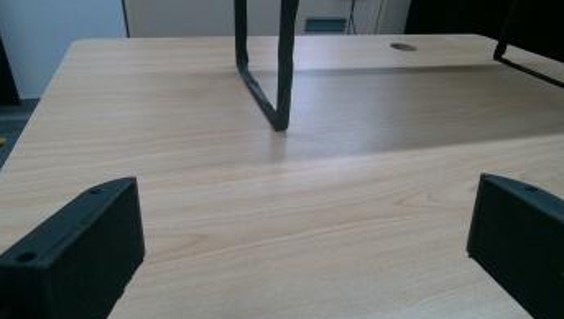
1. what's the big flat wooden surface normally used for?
It's a table, normally used for working at or putting things on.
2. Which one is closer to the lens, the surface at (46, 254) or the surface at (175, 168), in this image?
The surface at (46, 254).
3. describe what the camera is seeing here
A light wood-grain tabletop with black gripper fingers at both sides, a black frame-like leg standing on it and a round hole near the far edge.
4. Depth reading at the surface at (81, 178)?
0.244 m.
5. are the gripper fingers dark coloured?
Yes, both fingers are black.
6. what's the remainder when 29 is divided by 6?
5
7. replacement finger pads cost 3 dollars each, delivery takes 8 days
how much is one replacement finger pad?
One pad costs 3 dollars.
